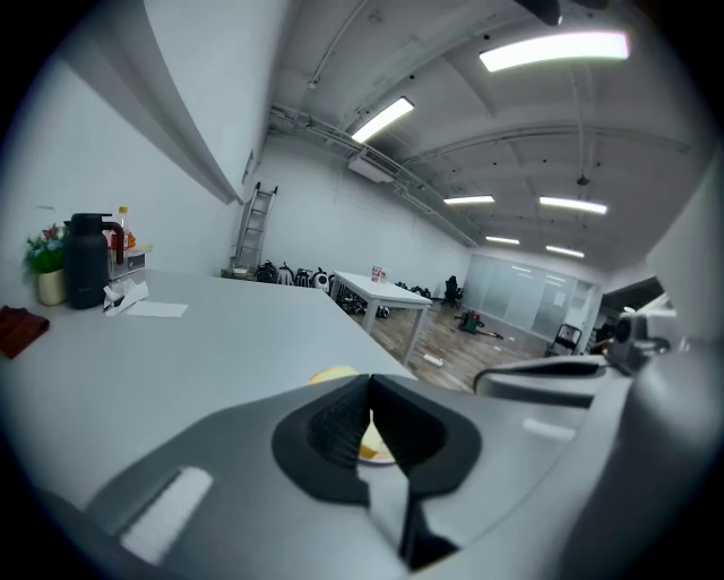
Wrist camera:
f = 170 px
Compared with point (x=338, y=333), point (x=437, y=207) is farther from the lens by 390 centimetres.
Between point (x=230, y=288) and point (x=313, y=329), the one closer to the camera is point (x=313, y=329).
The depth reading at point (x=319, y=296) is 75 centimetres.
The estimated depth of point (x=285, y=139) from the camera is 250 centimetres.
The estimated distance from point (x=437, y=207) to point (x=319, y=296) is 487 centimetres.
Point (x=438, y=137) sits 220 centimetres from the camera.
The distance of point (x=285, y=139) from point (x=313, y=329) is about 390 centimetres.
